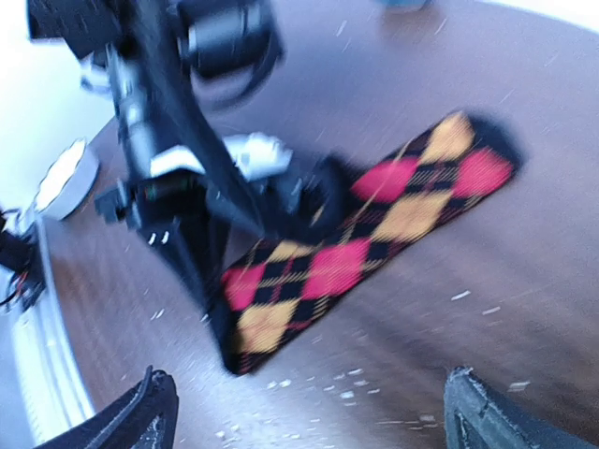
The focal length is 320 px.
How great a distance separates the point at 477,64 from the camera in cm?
28.1

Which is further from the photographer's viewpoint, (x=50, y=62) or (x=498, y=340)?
(x=50, y=62)

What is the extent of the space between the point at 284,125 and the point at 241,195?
0.669 ft

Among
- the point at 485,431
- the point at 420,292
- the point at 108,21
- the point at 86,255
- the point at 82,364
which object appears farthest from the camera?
the point at 86,255

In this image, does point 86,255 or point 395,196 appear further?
point 86,255

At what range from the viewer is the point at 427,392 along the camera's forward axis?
15.6cm

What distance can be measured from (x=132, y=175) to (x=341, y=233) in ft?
0.489

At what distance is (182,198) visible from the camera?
0.184 meters

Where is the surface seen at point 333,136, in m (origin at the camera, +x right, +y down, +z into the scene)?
(0.027, -0.080, 0.287)

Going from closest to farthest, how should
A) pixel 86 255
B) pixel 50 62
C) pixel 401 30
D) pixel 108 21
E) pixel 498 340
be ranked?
1. pixel 108 21
2. pixel 498 340
3. pixel 86 255
4. pixel 401 30
5. pixel 50 62

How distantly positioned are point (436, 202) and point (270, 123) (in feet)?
0.651

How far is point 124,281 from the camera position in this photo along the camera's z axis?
0.284 metres

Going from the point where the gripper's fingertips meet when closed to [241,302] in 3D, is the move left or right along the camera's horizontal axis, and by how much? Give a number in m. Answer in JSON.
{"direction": "left", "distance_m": 0.048}

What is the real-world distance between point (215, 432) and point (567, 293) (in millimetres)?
251

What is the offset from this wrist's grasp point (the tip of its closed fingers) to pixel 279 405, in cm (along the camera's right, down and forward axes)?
(-1.7, 6.2, 8.7)

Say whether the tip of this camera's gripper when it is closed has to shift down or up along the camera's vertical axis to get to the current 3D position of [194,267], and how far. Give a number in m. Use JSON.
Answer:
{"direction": "up", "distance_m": 0.026}

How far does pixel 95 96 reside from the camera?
20.93 inches

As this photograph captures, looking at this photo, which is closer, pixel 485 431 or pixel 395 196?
pixel 485 431

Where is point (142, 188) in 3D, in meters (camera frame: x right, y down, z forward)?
(-0.092, -0.019, 0.165)

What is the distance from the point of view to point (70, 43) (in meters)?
0.129

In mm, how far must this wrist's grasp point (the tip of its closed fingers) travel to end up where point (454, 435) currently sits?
51

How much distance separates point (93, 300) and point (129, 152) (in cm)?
20.3

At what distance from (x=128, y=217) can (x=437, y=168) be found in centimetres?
21.2

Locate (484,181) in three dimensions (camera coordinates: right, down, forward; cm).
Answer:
(13.1, -3.0, 20.5)

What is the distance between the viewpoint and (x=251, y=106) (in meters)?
0.361

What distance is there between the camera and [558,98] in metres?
0.224

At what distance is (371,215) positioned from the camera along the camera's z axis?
0.222m
